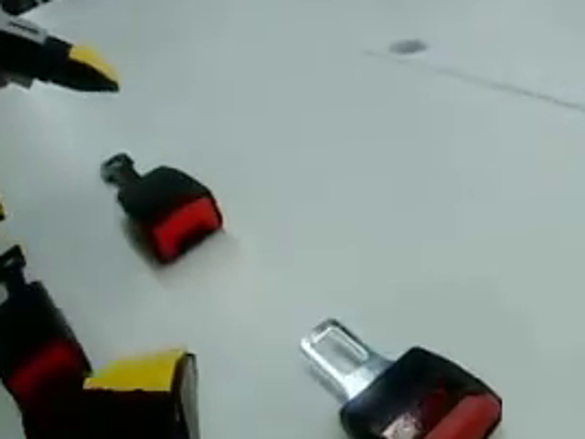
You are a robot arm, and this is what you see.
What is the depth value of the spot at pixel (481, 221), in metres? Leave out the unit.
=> 0.257
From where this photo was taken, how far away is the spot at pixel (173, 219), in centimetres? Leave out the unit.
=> 26.8
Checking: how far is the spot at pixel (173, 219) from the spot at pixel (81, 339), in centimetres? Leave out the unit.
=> 9.1
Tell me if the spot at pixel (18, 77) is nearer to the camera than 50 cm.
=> Yes.
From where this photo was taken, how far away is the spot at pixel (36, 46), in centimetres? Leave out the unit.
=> 27.1
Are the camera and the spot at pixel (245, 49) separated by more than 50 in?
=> No.
